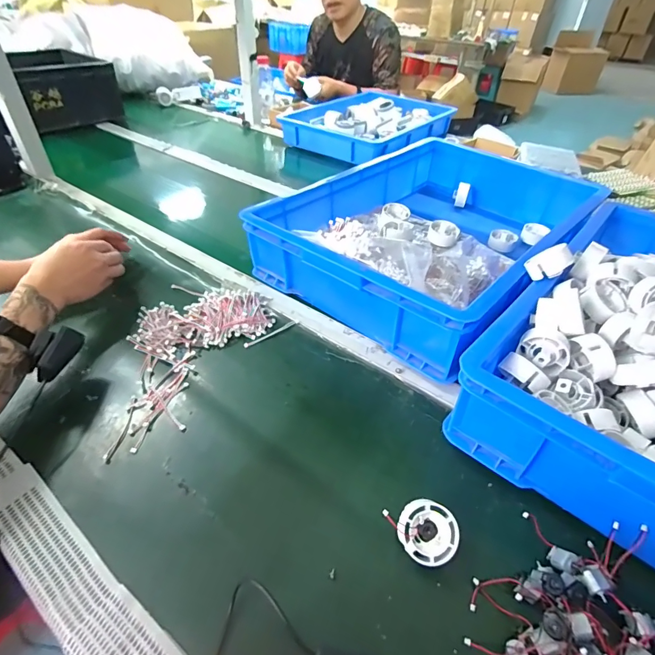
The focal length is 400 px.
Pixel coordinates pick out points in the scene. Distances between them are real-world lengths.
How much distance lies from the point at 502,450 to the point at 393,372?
0.564ft

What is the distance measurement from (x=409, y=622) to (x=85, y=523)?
33.2cm

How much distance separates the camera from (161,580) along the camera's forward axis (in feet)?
1.239

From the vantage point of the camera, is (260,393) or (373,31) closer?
(260,393)

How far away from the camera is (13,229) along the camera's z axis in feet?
2.997

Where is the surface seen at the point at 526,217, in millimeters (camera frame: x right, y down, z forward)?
(461, -253, 898)

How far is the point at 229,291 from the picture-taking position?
67.1 cm

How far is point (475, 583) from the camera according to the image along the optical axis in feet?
1.204

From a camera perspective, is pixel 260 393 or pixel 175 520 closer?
pixel 175 520

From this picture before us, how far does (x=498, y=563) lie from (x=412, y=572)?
8.3 cm

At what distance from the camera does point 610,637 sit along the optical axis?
1.103ft

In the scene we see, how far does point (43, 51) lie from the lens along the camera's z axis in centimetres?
146.1

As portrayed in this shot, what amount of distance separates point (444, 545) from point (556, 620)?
9.9 cm

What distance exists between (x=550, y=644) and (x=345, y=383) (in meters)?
0.325

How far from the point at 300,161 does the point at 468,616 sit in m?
1.246

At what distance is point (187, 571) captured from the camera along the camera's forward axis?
15.28 inches

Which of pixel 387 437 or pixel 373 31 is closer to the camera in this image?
pixel 387 437

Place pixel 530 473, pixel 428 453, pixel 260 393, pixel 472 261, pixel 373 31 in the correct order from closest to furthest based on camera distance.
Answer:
1. pixel 530 473
2. pixel 428 453
3. pixel 260 393
4. pixel 472 261
5. pixel 373 31

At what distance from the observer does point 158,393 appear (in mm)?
537

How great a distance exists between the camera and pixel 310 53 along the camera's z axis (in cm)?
187.0

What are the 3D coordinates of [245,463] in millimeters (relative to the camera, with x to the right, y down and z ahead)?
(-94, 158, 464)

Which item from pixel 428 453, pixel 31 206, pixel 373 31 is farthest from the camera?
pixel 373 31

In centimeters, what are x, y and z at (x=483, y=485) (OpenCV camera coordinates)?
(17.4, 17.6, 43.6)
